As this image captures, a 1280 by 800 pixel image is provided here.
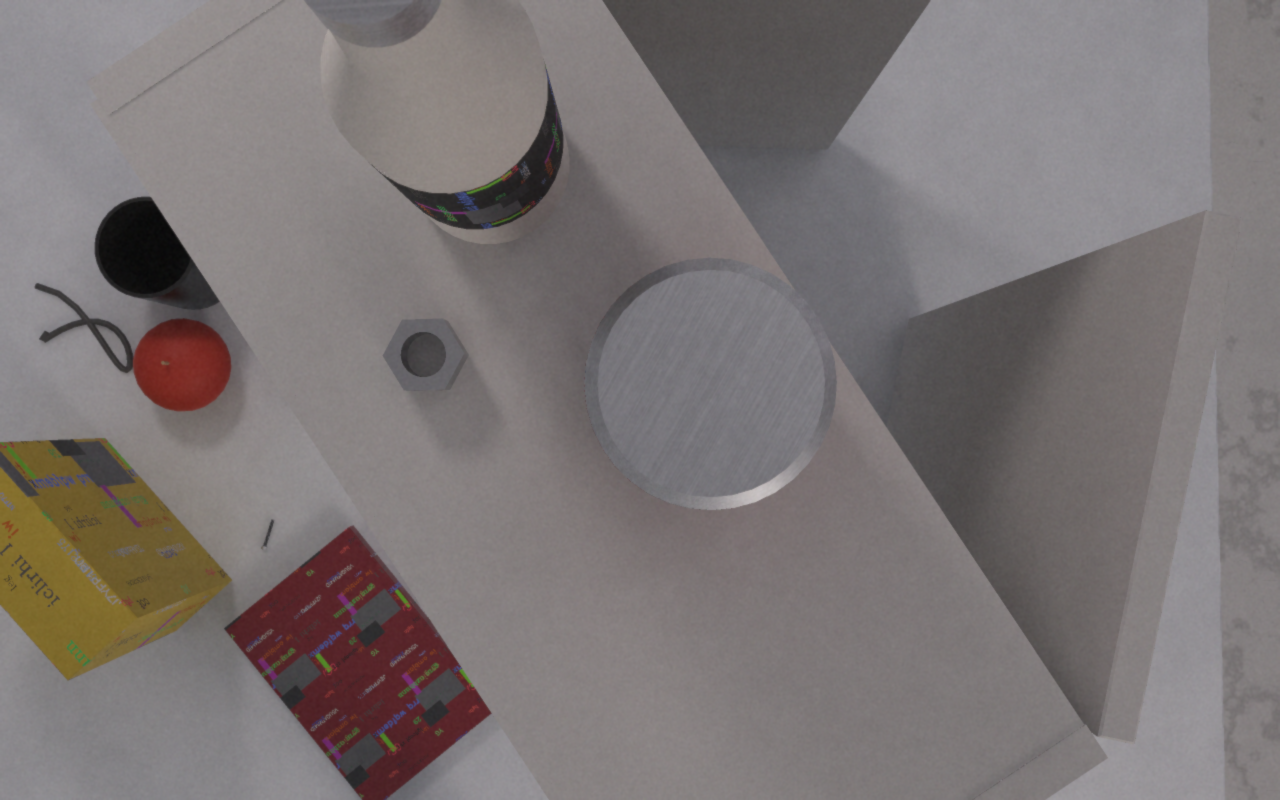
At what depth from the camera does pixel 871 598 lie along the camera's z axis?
0.503 m

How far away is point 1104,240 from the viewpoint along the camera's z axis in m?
1.073

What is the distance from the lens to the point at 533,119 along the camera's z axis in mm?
372

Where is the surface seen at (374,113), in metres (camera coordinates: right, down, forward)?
(-0.067, -0.072, 0.340)

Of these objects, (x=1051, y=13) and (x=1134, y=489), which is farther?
(x=1051, y=13)

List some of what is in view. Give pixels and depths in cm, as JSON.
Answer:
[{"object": "nut", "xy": [402, 346], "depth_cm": 49.1}]

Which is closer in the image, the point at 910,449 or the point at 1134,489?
the point at 1134,489

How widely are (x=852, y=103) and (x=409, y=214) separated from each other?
0.487 m

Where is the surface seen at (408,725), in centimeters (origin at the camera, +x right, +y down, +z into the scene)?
(-18.0, 25.2, 105.3)

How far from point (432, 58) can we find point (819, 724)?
0.298 meters

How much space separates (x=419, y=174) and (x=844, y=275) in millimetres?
743

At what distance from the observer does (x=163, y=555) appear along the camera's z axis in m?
0.987

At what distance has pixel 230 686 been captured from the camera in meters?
1.070

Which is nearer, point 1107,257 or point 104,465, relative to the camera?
point 1107,257

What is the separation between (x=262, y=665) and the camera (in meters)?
1.054

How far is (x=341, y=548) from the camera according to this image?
1055 millimetres

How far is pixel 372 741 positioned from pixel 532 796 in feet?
0.435

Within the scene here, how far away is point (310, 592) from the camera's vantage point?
1.054 meters
